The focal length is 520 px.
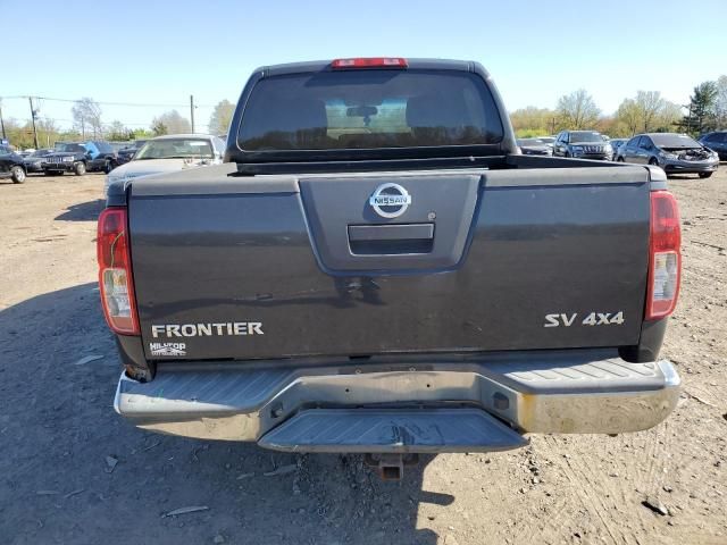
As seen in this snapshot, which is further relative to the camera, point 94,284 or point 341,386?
point 94,284

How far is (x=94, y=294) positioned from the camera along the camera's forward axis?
638cm

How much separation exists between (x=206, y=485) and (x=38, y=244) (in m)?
8.80

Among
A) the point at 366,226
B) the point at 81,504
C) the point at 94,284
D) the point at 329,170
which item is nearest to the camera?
the point at 366,226

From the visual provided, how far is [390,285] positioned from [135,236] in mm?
1040

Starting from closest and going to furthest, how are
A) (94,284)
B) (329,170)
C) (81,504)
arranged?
(81,504), (329,170), (94,284)

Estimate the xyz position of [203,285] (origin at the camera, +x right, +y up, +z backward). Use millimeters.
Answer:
(-651, -53, -2127)

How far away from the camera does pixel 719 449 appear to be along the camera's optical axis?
312 cm

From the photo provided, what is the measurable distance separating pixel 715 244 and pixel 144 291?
940 centimetres

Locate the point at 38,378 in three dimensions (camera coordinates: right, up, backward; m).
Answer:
(-2.62, -0.86, -4.20)

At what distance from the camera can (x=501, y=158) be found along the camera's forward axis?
3.79 m

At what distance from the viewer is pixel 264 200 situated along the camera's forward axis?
2092mm

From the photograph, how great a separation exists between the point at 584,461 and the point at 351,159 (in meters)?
2.50

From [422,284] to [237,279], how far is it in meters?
0.75

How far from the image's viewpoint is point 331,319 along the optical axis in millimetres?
2150

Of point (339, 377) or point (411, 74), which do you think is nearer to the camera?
point (339, 377)

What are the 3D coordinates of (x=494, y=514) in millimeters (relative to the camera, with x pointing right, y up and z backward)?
(667, -1233, -2650)

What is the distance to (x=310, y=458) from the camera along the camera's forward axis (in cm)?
316

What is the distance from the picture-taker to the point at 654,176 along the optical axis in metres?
2.09

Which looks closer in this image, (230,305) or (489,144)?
(230,305)

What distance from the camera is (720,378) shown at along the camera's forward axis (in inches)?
156

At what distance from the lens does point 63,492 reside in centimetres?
288

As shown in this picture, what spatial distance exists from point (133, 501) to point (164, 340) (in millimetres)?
1201
